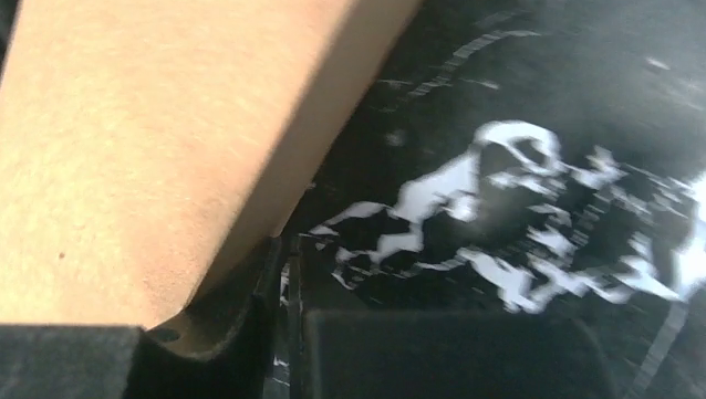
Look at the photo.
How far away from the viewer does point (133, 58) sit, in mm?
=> 75 mm
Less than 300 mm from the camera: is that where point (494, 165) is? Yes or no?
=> yes
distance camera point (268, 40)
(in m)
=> 0.070 m
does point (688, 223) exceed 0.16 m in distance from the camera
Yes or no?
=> no
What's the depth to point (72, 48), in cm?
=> 7.6 cm
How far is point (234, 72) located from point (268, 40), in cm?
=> 0.7 cm
